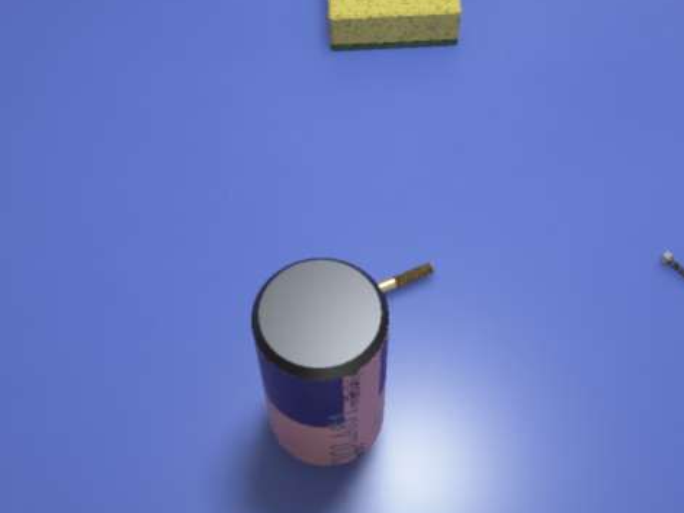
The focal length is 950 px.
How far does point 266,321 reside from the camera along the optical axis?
17.55 inches

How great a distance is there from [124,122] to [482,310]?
0.943 ft

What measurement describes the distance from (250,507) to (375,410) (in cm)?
9.2

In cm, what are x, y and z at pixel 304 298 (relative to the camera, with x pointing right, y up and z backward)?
(-1.8, -2.0, -45.2)

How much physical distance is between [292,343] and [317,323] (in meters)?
0.016

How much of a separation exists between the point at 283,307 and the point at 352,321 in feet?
0.109

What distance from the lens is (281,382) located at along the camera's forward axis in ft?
1.481

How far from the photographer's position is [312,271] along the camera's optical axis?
1.511ft

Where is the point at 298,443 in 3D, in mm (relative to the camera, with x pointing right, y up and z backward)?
(-24, -101, -511)

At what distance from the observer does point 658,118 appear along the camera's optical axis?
2.185 ft

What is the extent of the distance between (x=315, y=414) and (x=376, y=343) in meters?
0.055

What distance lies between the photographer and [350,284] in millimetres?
456

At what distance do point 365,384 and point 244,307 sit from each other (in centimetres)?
15.5

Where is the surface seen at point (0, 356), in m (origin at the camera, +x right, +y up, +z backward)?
(-0.209, -0.062, -0.574)

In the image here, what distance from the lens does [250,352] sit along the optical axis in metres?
0.573

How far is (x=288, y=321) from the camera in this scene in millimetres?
446

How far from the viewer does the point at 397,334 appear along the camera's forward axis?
1.898 ft

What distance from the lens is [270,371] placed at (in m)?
0.450
